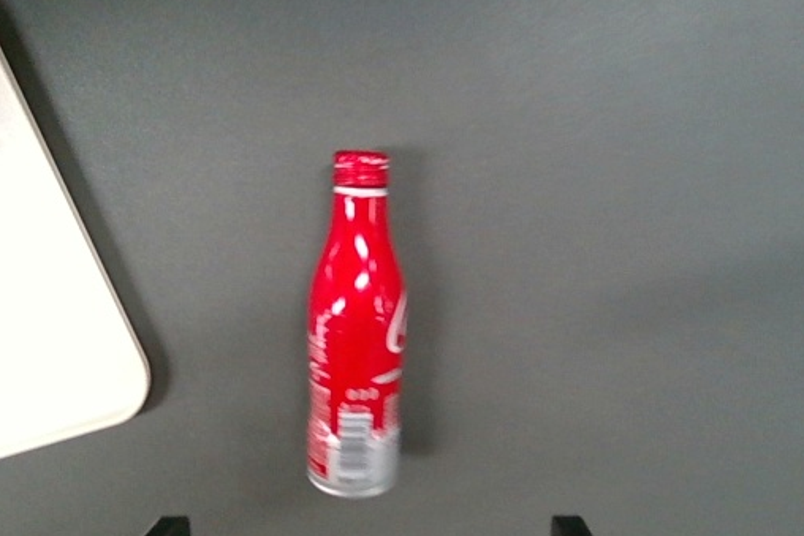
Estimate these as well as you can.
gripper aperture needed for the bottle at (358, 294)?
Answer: 1.9 inches or so.
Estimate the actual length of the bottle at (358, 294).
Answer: 7.2 inches end to end.
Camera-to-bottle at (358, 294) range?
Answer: 12.0 inches from the camera.
